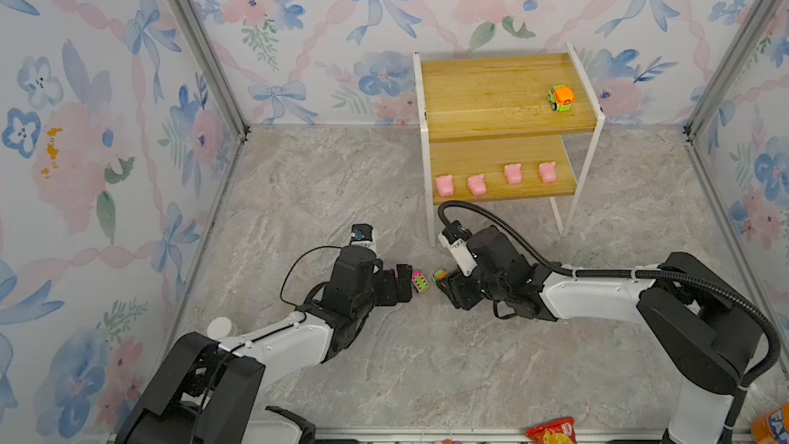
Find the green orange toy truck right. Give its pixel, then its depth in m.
(561, 97), 0.767 m
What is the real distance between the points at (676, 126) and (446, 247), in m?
0.78
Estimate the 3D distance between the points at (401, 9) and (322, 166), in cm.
41.3
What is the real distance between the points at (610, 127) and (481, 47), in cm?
42.3
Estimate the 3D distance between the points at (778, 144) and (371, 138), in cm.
89.5
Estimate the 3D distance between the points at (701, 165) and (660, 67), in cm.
27.7
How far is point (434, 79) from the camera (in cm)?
83.9
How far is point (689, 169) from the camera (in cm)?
114.5
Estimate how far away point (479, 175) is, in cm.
89.0
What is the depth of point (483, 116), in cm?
78.6
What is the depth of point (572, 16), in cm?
101.8
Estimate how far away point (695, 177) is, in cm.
114.0
